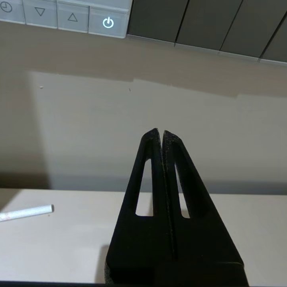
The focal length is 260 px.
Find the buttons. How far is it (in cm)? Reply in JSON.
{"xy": [52, 16], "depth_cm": 13.7}
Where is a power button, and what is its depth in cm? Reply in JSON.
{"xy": [107, 22], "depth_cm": 14.2}
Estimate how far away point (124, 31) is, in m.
0.147
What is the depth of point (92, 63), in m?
0.183
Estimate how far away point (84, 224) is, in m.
0.255
